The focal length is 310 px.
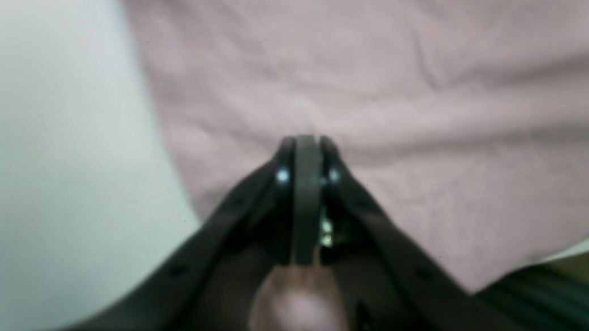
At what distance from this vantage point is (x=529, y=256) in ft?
0.527

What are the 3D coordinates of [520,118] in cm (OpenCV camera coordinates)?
(11.5, -2.4, 15.4)

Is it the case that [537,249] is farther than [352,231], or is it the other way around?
[537,249]

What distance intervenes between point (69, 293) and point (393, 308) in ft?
0.462

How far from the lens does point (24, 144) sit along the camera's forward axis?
130mm

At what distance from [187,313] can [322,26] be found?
13.1 cm

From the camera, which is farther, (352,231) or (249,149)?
(249,149)

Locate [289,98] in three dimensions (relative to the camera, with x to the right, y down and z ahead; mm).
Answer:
(-2, -31, 143)

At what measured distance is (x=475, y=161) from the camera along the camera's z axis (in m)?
0.154

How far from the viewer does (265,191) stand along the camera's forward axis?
0.309 feet

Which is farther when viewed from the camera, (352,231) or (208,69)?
(208,69)

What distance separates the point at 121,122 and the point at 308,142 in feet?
0.271

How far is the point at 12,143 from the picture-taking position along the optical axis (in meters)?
0.130

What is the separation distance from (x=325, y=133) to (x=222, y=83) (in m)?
0.052

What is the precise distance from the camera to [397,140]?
14.9 centimetres

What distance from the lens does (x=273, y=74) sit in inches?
5.61

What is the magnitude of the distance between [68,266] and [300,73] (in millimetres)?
133

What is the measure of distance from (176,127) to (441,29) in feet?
0.436

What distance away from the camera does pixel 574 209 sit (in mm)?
160

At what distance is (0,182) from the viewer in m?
0.129

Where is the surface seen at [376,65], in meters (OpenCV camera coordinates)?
(0.039, -0.047, 0.146)
